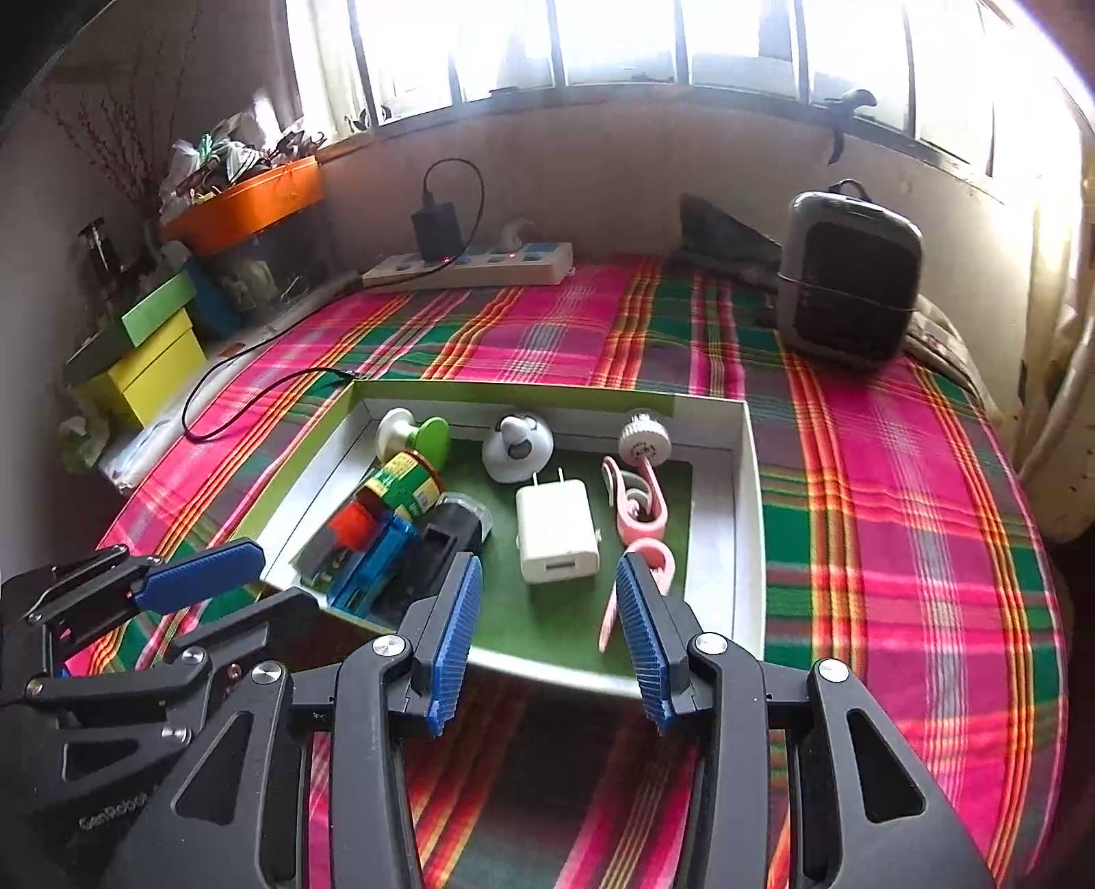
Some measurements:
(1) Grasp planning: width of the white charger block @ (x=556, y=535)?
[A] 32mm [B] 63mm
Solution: A
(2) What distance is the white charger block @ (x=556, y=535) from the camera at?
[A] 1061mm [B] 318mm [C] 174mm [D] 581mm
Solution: C
